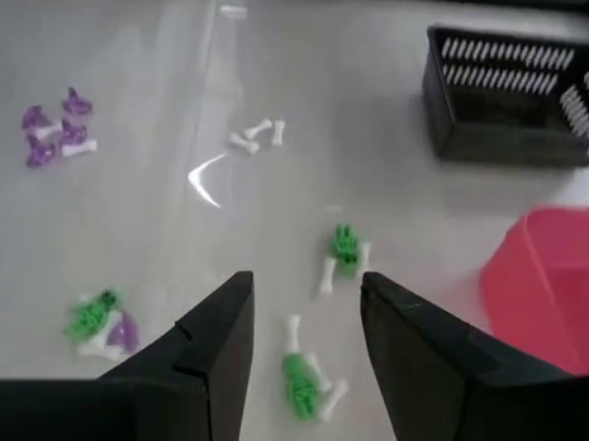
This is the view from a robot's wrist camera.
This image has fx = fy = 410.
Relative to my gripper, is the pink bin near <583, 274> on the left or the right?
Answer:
Right.
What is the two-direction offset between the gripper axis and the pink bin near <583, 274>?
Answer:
20.5 cm to the right; 7.9 cm down.
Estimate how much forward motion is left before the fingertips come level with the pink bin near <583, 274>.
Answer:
Roughly 16.5 cm.
